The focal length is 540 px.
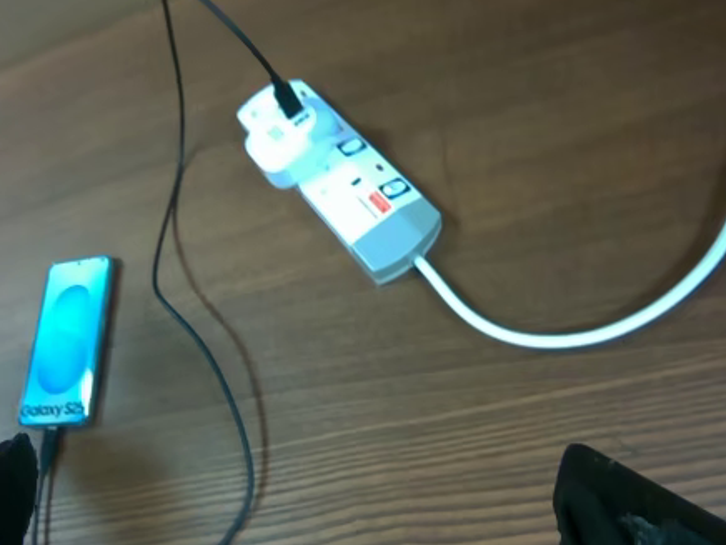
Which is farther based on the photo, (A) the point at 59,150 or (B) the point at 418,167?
(A) the point at 59,150

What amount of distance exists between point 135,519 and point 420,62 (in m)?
0.43

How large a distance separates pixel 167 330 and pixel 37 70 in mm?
411

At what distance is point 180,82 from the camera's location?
532mm

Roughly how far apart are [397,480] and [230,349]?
0.15m

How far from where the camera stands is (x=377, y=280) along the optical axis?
1.301ft

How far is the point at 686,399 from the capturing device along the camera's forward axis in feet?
1.08

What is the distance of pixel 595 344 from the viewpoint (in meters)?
0.35

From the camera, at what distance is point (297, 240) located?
0.43 metres

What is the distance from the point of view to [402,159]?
43.8cm

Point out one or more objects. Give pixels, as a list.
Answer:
- thick white cord (605,332)

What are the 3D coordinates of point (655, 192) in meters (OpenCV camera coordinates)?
(0.193, -0.054, 0.385)

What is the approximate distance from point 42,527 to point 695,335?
0.46 m

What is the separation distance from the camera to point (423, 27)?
49.0cm

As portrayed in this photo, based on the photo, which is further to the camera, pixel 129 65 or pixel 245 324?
pixel 129 65

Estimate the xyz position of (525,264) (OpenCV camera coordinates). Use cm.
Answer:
(10.8, -0.6, 38.2)

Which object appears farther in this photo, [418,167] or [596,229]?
[418,167]

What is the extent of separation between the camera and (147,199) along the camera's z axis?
0.48 m
